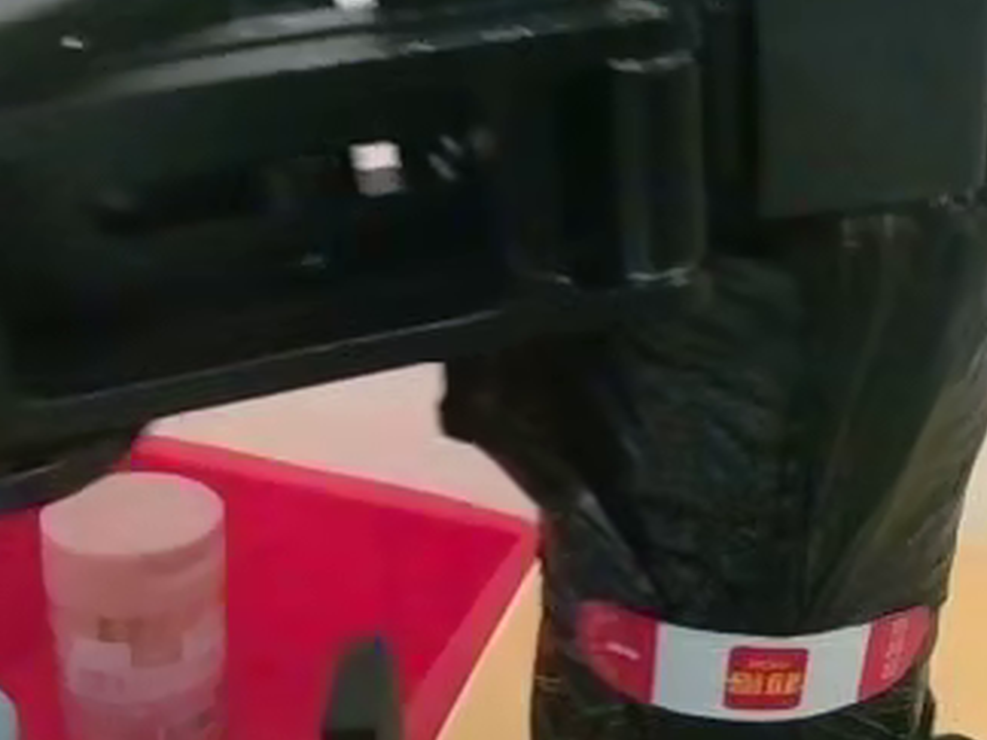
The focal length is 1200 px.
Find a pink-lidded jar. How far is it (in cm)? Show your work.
Pixel: (132, 549)
Opposite edges: (53, 632), (223, 621)
Size in pixels = √((223 − 53)² + (632 − 621)²) = 170 px
Physical size ≈ 4.6 cm
Depth = focal length × physical size ÷ size in pixels = 1200 × 4.6 ÷ 170 = 32.5 cm
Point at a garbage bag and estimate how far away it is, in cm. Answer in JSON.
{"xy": [741, 464], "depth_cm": 10.5}
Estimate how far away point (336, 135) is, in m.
0.083
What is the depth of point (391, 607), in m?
0.397
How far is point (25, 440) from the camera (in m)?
0.081
